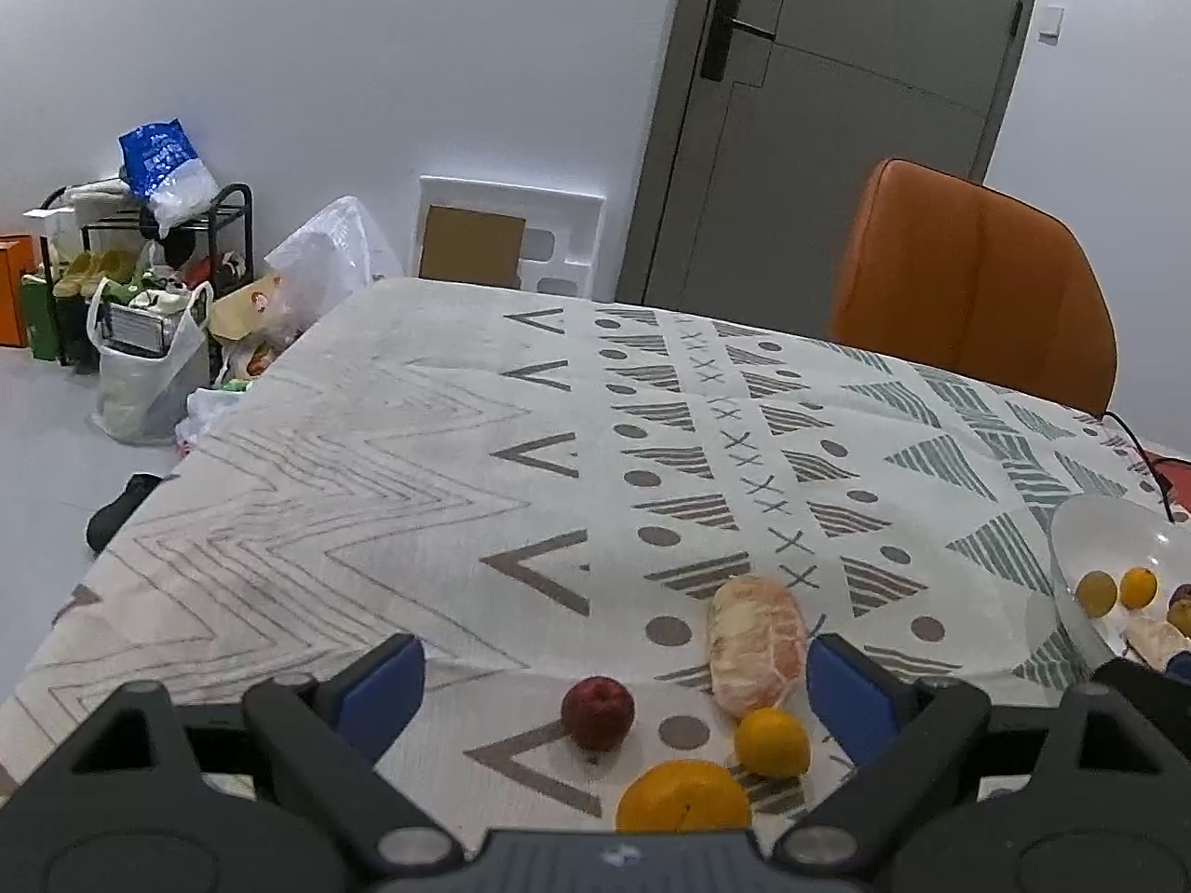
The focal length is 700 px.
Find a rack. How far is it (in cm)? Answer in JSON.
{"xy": [152, 259], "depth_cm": 140.2}
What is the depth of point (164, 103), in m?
1.334
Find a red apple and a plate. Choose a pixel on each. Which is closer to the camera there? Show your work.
Red apple: at (596, 712), depth ≈ 21.0 cm
Plate: at (1102, 524), depth ≈ 34.5 cm
Depths: 21.0 < 34.5
Closer to the camera: red apple
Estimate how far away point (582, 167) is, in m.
1.546
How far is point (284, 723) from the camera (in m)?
0.080
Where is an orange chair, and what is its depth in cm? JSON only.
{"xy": [971, 287], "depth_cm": 78.9}
